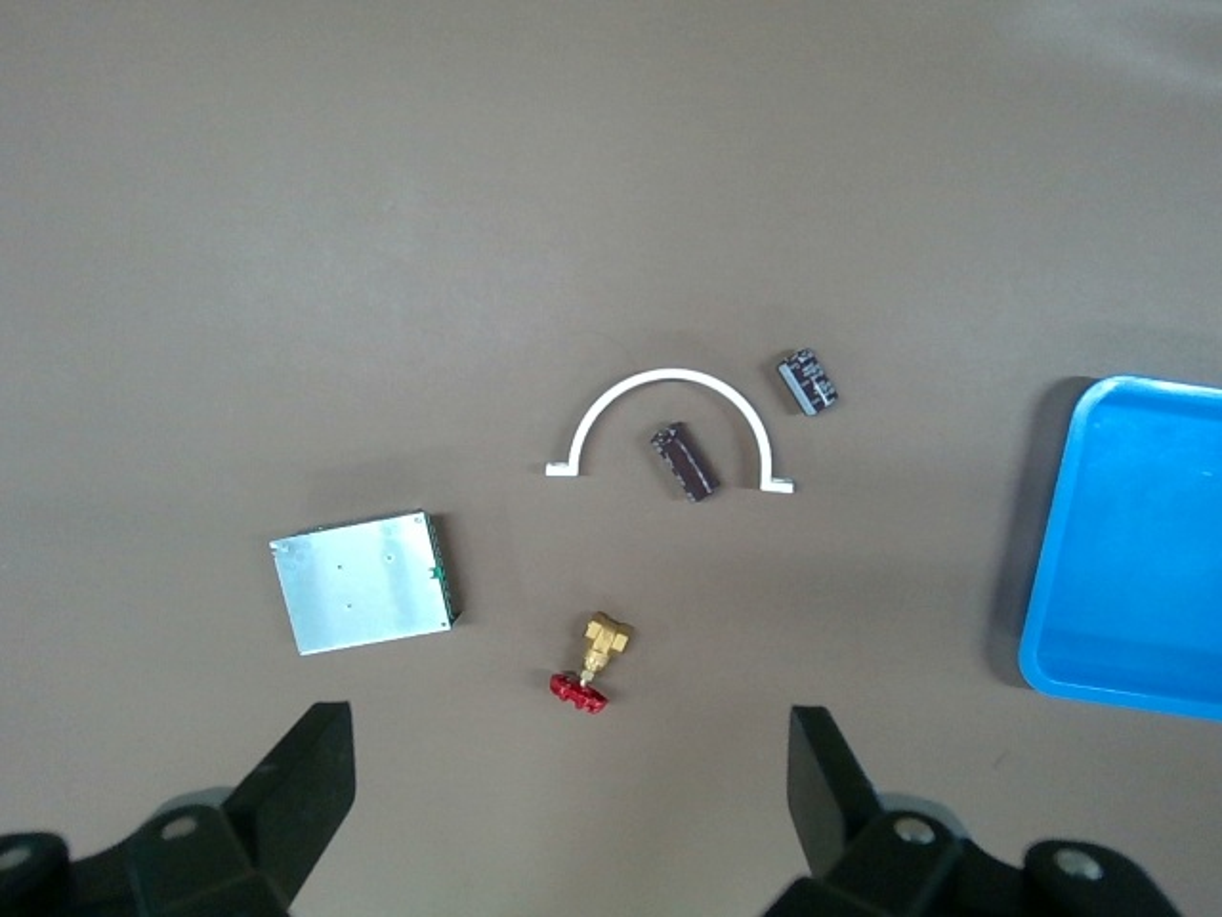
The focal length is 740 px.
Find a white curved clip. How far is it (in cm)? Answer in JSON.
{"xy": [558, 469], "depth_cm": 59.2}
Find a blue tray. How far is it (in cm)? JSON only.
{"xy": [1121, 629], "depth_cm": 62.0}
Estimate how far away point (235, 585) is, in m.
0.638
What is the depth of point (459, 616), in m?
0.637
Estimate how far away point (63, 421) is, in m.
0.622
